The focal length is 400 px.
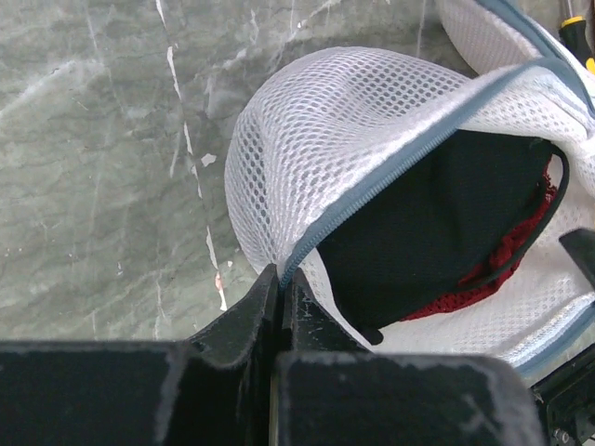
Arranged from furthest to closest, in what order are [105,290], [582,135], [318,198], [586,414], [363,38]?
[586,414], [363,38], [105,290], [582,135], [318,198]

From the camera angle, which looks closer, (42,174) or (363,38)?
(42,174)

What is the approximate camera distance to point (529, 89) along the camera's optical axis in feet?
0.553

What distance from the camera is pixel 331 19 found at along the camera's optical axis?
10.34 inches

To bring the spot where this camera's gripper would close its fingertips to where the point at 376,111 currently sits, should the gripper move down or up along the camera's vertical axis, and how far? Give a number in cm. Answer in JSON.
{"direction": "up", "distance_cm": 6.6}

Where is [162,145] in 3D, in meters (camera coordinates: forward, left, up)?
(0.215, 0.072, 0.041)

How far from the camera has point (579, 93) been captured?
17.9cm

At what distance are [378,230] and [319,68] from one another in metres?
0.084

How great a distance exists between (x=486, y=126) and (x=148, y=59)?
0.171 meters

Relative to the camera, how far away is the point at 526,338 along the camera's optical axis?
0.174 m

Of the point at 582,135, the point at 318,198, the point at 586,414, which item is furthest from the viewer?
the point at 586,414

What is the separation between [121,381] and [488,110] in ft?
0.577

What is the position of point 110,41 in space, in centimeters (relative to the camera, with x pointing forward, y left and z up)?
(20.2, 9.4, 9.1)

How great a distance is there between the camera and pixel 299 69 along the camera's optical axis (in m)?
0.192

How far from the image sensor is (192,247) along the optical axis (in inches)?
8.78

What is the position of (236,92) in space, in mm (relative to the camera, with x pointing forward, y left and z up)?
(233, 35, 76)

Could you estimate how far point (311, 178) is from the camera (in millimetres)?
130

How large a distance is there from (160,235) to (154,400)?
19.4cm

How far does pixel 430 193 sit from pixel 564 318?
8.3 centimetres

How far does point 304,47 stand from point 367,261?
145 mm

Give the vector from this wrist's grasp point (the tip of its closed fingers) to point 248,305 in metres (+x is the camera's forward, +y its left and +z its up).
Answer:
(-0.048, 0.008, -0.002)

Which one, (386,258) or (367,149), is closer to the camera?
(367,149)

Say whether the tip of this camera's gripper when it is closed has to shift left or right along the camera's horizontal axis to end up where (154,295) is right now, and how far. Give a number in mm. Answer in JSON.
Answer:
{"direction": "left", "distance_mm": 72}

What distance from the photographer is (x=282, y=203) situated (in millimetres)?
133

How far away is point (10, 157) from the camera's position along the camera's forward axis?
18.4 centimetres

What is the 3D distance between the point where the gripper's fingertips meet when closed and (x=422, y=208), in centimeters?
9.2

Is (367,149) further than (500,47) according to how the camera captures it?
No
